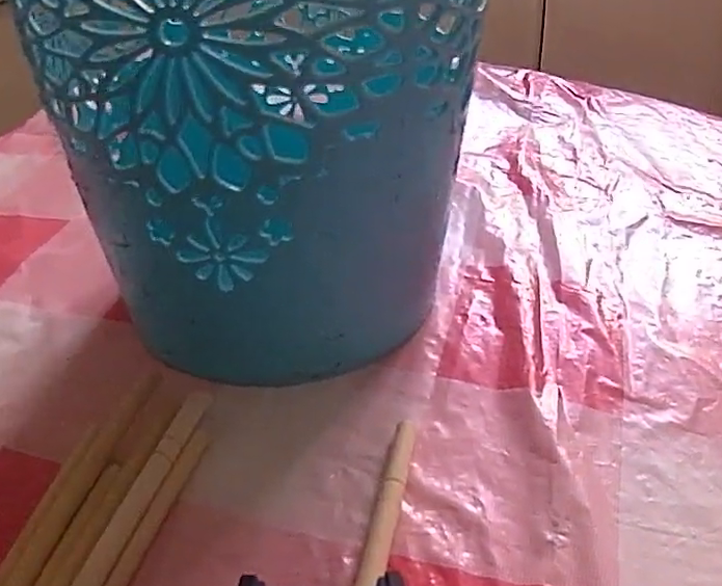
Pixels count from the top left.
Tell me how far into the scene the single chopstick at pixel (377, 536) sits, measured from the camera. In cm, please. 13.2 cm
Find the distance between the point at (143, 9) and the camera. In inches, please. 4.1 in
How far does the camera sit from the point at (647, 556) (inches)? 4.9 in
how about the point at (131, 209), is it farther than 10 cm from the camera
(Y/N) Y
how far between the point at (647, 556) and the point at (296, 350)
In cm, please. 10.0 cm
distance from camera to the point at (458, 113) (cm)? 14.9 cm
